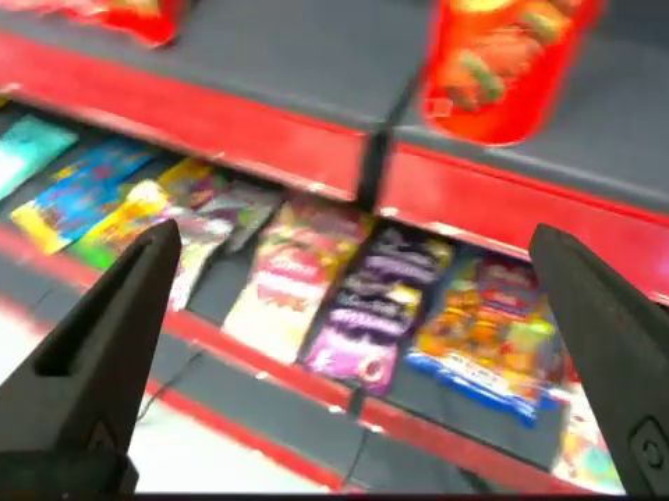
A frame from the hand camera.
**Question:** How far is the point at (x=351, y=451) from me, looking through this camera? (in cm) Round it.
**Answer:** 64 centimeters.

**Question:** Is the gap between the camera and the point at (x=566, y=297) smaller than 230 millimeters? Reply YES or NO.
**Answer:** YES.

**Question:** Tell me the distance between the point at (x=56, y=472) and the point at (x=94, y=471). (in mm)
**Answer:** 5 millimeters.

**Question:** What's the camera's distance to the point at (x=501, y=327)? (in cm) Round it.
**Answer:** 61 centimeters.

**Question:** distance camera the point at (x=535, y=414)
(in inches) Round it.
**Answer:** 21 inches.

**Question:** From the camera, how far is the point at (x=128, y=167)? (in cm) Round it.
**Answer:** 82 centimeters.

